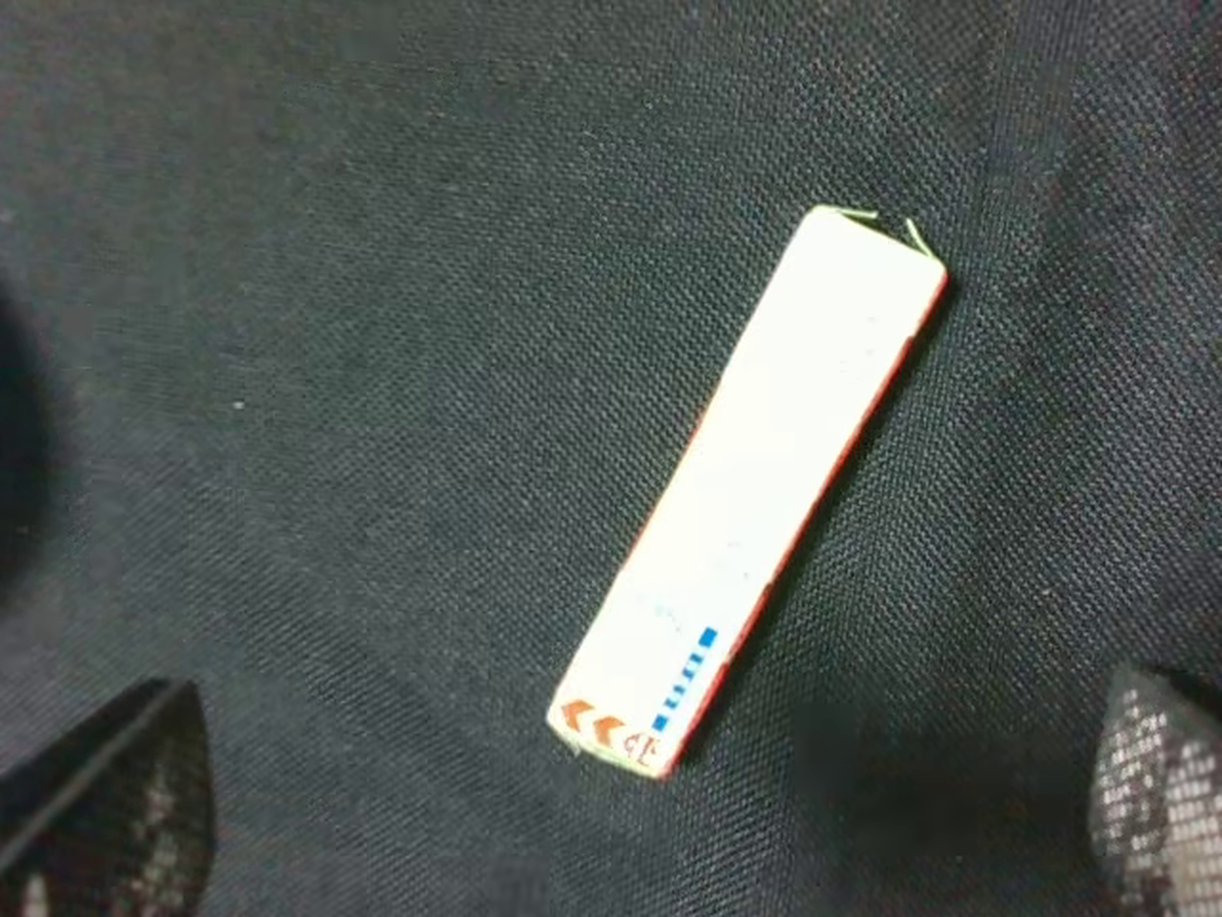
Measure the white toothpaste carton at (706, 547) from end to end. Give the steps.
True size ~ 12.5 cm
Endpoints: (592, 752), (882, 235)
Size in the image = sqrt((882 - 592)**2 + (752 - 235)**2) = 593 px
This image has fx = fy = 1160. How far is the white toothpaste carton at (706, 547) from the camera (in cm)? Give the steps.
Distance = focal length * true size / size in the image = 1160 * 12.5 / 593 = 24.5 cm
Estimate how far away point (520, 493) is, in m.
0.263
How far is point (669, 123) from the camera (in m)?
0.243
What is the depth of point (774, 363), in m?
0.233
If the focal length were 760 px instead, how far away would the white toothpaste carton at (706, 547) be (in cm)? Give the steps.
Distance = focal length * true size / size in the image = 760 * 12.5 / 593 = 16.0 cm
